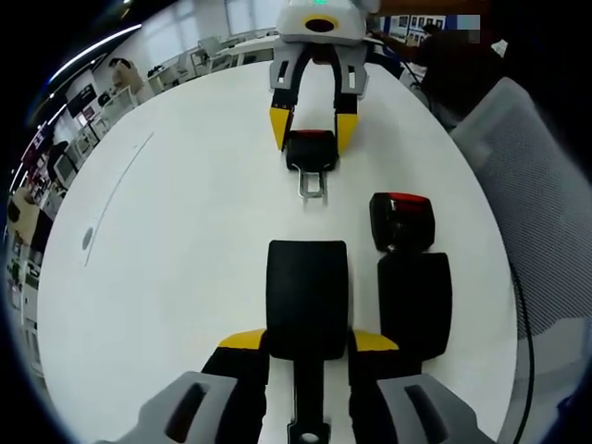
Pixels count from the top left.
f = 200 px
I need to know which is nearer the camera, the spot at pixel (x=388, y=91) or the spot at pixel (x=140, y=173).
the spot at pixel (x=140, y=173)

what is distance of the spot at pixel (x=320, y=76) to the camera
33.2 centimetres

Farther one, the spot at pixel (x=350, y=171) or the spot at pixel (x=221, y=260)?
the spot at pixel (x=350, y=171)

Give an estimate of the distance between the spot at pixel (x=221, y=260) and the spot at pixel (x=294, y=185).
9.6 centimetres

